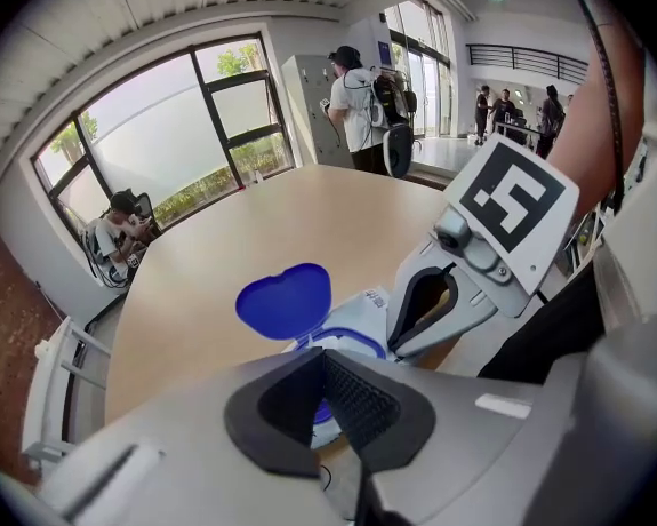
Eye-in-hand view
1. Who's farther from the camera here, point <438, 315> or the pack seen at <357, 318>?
pack seen at <357, 318>
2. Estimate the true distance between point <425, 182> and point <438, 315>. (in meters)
2.56
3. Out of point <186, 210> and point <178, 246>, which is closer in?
point <178, 246>
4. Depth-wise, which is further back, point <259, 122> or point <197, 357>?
point <259, 122>
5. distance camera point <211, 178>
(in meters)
2.16
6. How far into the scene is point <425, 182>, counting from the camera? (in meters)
2.06
